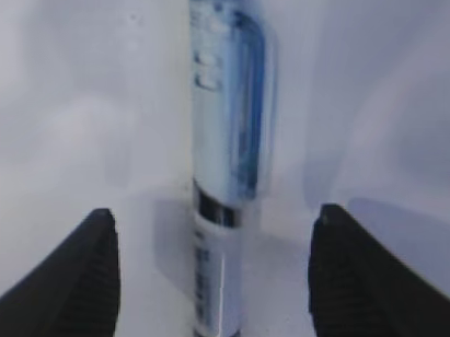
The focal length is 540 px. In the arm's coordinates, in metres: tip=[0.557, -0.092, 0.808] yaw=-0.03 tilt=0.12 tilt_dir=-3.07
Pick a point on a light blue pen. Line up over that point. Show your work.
Light blue pen: pixel (227, 37)
Going straight down, the gripper lands at: (211, 219)
Error right in the picture: about 0.003 m
Error up in the picture: about 0.041 m
Picture right, in the arm's axes = (cos(yaw), sin(yaw)) = (cos(-0.03), sin(-0.03)) = (1.000, -0.030)
Picture up, in the arm's axes = (-sin(yaw), cos(yaw)) = (0.030, 1.000)
Move = error right * picture right + error up * picture up = 0.003 * (1.000, -0.030) + 0.041 * (0.030, 1.000) = (0.004, 0.041) m
Goal = tip + move = (0.557, -0.092) + (0.004, 0.041) = (0.561, -0.051) m
Distance to move = sqrt(0.004^2 + 0.041^2) = 0.041 m
Lined up before moving (within 0.02 m)? 0.041 >= 0.02, so no
